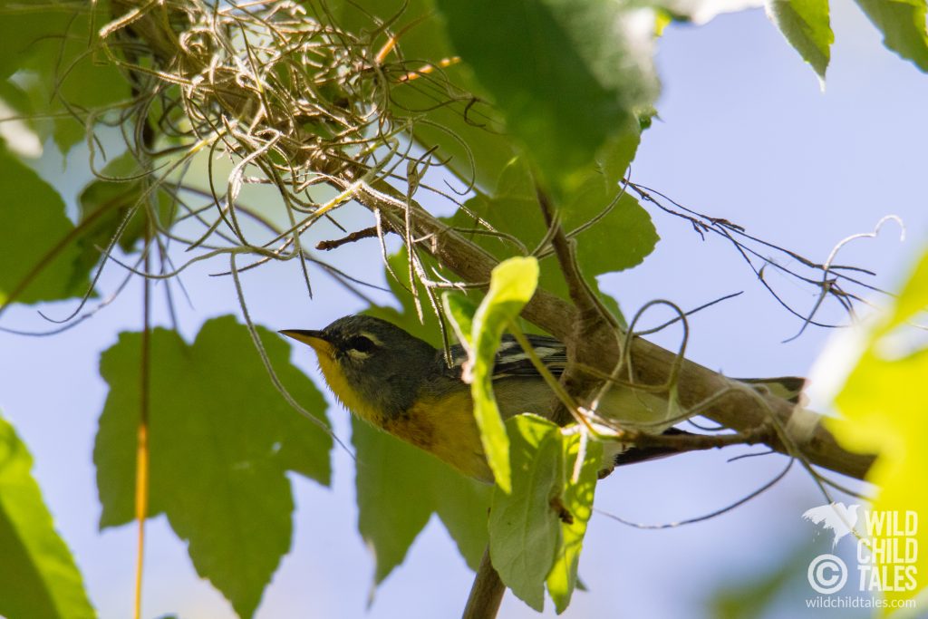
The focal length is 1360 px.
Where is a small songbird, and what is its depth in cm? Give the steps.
Location: (443, 397)
Opposite edges: (284, 334), (800, 382)
Apparent size = √((800 − 284)² + (382 − 334)²) = 518 px
Actual size ≈ 10.8 cm
Depth = focal length × actual size / apparent size = 1360 × 10.8 / 518 = 28.4 cm
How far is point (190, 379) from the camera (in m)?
0.244
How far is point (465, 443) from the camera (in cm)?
26.5
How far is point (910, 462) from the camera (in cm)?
13.0
